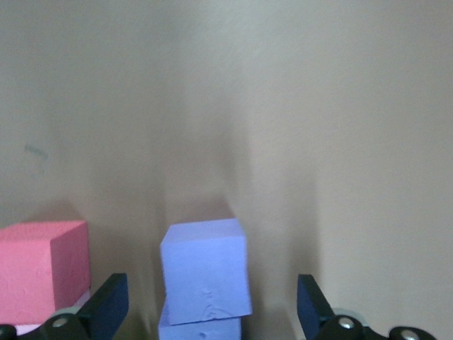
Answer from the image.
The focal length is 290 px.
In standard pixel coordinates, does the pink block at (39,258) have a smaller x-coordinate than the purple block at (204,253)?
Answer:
yes
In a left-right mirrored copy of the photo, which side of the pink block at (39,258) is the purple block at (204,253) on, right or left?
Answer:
left
